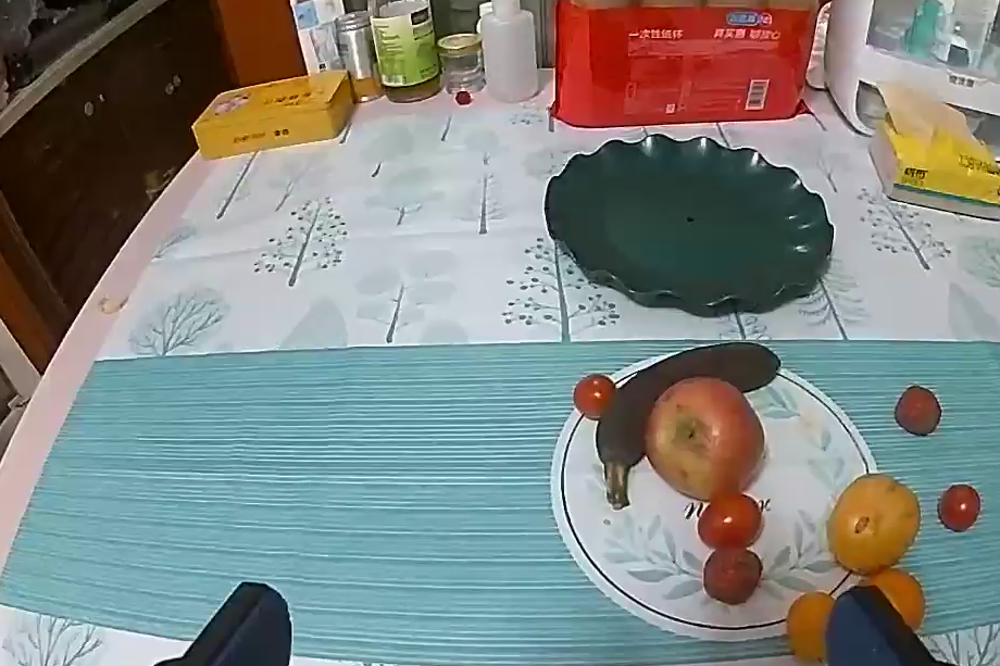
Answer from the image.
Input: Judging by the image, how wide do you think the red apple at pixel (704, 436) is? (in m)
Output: approx. 0.062 meters
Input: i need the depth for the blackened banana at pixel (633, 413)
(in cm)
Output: approx. 39.6 centimeters
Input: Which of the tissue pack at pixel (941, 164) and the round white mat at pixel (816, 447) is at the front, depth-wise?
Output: the round white mat
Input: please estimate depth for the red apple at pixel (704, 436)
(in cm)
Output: approx. 34.9 centimeters
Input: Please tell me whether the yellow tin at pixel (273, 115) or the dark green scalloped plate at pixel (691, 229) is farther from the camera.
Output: the yellow tin
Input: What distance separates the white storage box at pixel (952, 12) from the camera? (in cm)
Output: approx. 58.6 centimeters
